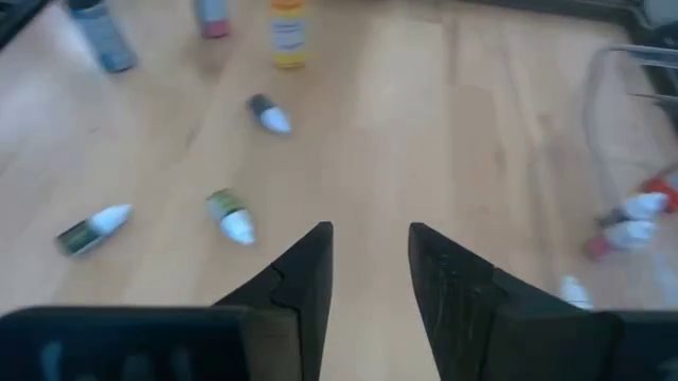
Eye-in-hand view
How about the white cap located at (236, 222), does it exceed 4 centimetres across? No
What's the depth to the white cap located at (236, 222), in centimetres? The camera is 25.0 centimetres from the white cap located at (236, 222).
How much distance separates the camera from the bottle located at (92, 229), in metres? The bottle located at (92, 229) sits about 0.242 metres away.
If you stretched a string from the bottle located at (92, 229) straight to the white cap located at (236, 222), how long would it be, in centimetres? It's about 10.2 centimetres.
